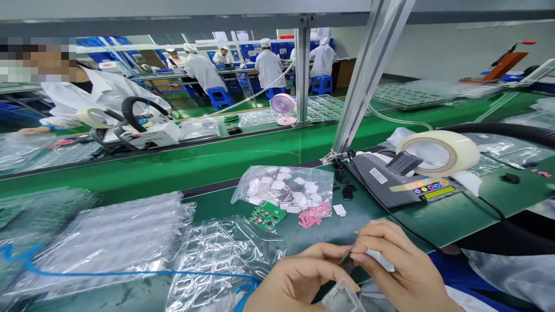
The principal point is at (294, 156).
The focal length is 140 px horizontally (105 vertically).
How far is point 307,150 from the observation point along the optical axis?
94.0 cm

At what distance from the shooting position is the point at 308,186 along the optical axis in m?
0.426

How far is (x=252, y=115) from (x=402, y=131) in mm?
816

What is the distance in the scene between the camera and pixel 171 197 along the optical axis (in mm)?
373

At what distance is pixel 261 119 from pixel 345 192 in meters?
0.705

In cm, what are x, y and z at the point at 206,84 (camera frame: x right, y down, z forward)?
(-168.6, -183.4, 263.8)

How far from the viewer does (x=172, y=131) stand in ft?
2.118

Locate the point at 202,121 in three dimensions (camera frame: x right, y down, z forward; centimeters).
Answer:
(-51.6, -26.3, 76.7)

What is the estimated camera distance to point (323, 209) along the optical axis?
36.8cm

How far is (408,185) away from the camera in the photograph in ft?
0.945

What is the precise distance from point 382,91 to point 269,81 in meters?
2.485

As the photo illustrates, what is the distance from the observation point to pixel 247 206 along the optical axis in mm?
388

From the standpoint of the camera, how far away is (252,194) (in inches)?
15.95

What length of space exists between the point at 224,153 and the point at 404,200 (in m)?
0.926

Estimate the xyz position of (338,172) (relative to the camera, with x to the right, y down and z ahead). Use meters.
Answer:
(0.146, 0.073, 0.460)

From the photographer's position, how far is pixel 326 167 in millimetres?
494
